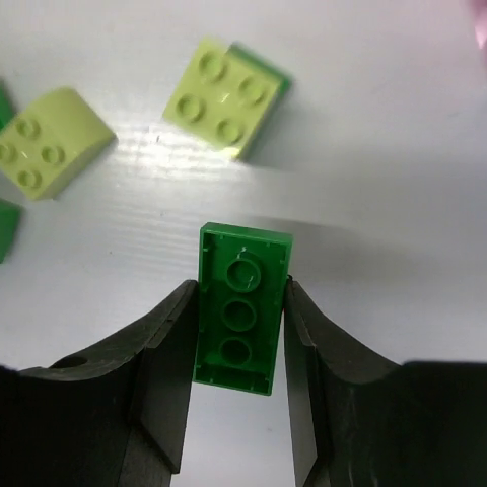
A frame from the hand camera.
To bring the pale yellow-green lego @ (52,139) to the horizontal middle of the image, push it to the right.
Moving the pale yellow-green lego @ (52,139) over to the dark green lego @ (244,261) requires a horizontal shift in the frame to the right.
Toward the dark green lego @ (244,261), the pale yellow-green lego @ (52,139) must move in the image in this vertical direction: down.
